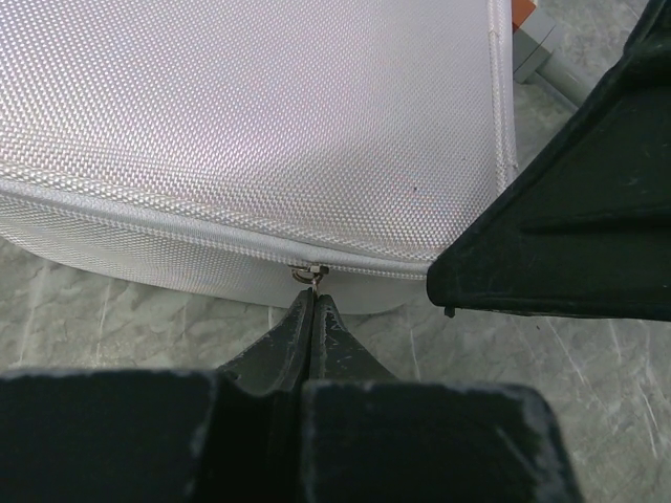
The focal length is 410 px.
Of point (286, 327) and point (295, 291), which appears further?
point (295, 291)

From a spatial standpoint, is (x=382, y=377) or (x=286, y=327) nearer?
(x=382, y=377)

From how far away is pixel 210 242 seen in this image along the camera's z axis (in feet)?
0.399

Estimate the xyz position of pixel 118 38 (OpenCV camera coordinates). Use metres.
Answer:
(-0.066, -0.066, 0.124)

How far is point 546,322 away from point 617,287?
0.166 meters

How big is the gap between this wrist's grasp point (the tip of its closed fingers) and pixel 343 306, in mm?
43

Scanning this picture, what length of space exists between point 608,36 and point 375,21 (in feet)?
1.066

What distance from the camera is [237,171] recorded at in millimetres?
119

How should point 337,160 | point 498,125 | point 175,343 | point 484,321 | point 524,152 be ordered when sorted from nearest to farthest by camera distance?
point 337,160, point 498,125, point 175,343, point 484,321, point 524,152

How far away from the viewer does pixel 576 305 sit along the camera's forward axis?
0.330ft

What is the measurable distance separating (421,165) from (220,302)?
0.385ft

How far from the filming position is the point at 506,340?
0.775 ft

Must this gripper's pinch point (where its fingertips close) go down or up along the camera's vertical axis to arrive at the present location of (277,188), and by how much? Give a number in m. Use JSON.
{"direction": "up", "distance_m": 0.037}

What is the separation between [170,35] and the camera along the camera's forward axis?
0.127 metres

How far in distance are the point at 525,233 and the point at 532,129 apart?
0.222 metres

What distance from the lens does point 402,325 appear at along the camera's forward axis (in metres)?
0.222

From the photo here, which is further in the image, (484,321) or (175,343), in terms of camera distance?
(484,321)

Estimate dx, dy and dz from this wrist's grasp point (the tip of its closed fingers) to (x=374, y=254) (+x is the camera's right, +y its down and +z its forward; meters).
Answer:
(0.019, -0.018, -0.022)

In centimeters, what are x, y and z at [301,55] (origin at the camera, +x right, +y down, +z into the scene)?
(-1.1, -6.7, 13.8)

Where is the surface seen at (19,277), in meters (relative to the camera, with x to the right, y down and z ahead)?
(-0.140, 0.010, 0.180)

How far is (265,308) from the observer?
20.5 cm

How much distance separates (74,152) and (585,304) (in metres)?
0.139

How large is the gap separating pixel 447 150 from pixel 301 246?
0.066 m

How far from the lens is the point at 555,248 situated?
4.28 inches

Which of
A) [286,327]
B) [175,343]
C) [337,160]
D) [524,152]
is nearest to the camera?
[286,327]

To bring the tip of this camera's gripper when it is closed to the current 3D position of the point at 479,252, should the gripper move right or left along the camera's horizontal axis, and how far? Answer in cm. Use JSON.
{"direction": "right", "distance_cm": 4.9}

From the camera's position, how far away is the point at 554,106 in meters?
0.312
